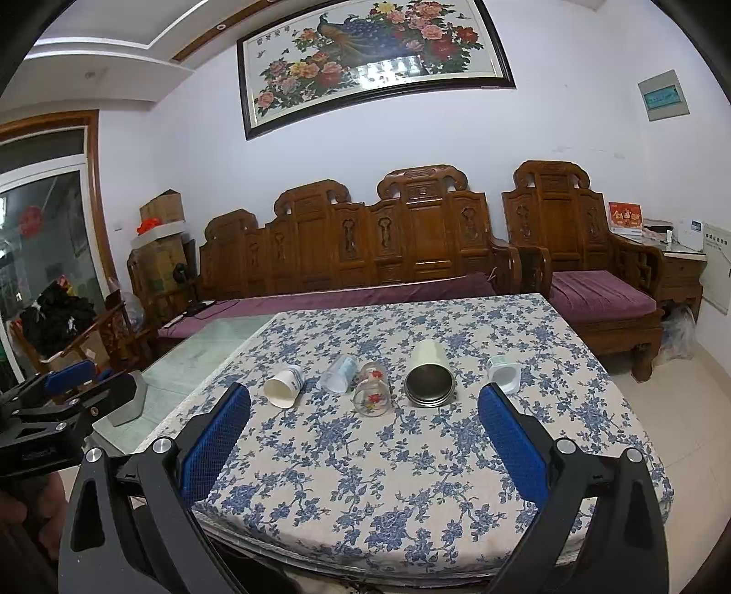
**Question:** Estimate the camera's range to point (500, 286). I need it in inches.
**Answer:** 45.6 inches.

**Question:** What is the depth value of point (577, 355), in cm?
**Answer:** 49.5 centimeters.

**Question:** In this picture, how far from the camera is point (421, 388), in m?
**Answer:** 0.493 meters.

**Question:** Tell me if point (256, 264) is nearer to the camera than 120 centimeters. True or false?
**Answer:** False.

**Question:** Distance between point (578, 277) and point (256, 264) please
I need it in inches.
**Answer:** 79.2 inches.

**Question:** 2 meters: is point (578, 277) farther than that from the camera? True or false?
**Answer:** False.

